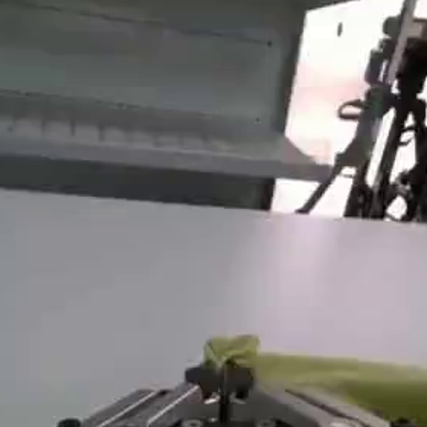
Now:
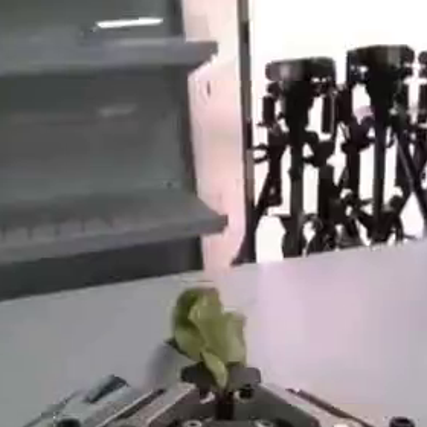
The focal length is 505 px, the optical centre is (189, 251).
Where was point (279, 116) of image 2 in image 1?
[393, 76]
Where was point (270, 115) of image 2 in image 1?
[375, 72]
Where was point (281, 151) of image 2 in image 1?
[382, 113]
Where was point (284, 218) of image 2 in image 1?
[361, 181]
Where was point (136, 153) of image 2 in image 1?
[234, 79]
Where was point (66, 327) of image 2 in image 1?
[262, 246]
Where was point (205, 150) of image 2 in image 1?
[299, 92]
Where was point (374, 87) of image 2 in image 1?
out of view
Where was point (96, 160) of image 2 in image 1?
[193, 77]
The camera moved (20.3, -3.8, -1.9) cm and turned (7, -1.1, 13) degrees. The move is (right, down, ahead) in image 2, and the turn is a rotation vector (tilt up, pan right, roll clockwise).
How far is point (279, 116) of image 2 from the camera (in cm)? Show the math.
Match in image 1: (393, 76)
Lens distortion: small
Without the rotation = (393, 76) rotated by (-7, 1.1, -13) degrees = (360, 101)
Shift in x = 360 - 279 = 81 px
Pixels from centre = 360 - 189 = 171 px
Depth = (focal length × move right - pixels from centre × move ahead) / shift = (505 × 20.3 - 171 × (-1.9)) / 81 = (10251.5 - (-324.9)) / 81 = 10576.4 / 81 = 130.6 cm
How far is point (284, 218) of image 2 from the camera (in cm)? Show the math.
Match in image 1: (361, 181)
Lens distortion: small
Without the rotation = (361, 181) rotated by (-7, 1.1, -13) degrees = (356, 205)
Shift in x = 356 - 284 = 72 px
Pixels from centre = 356 - 189 = 167 px
Depth = (focal length × move right - pixels from centre × move ahead) / shift = (505 × 20.3 - 167 × (-1.9)) / 72 = (10251.5 - (-317.3)) / 72 = 10568.8 / 72 = 146.8 cm
